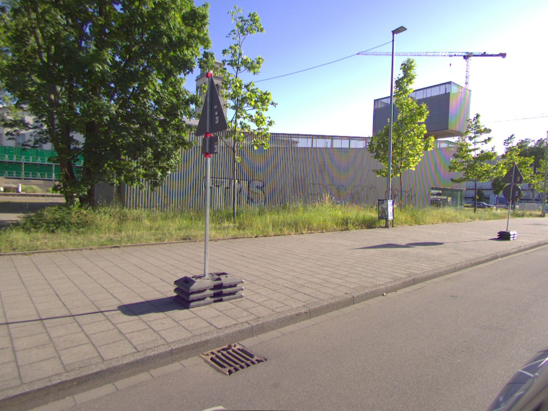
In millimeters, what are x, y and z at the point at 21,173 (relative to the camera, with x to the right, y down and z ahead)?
(-47132, -5824, 61011)

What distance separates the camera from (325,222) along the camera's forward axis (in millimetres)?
13734

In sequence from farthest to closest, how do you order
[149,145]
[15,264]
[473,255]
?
1. [149,145]
2. [473,255]
3. [15,264]

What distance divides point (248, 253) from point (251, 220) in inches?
181

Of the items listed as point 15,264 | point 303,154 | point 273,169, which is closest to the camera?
point 15,264

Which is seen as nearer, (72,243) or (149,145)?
(72,243)

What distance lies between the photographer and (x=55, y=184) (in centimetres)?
1056

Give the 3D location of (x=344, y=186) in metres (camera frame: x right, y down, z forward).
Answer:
(5.50, -1.47, 26.92)

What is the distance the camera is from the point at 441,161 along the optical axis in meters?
35.7

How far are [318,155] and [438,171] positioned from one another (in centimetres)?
1703

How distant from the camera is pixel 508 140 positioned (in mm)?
35944

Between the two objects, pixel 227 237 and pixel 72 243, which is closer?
pixel 72 243

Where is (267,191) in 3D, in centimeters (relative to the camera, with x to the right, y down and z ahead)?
(-44, -85, 2238)

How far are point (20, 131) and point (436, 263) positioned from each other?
11492 millimetres

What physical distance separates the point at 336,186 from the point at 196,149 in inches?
465

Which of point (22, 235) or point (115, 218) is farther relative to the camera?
point (115, 218)

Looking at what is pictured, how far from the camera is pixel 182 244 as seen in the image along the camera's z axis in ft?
29.1

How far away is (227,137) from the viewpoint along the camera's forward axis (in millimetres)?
12058

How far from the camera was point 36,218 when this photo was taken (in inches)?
387

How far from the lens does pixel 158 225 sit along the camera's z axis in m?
11.0

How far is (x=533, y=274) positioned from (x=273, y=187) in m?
16.2

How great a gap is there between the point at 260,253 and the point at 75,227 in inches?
232

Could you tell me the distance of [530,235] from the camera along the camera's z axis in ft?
49.0
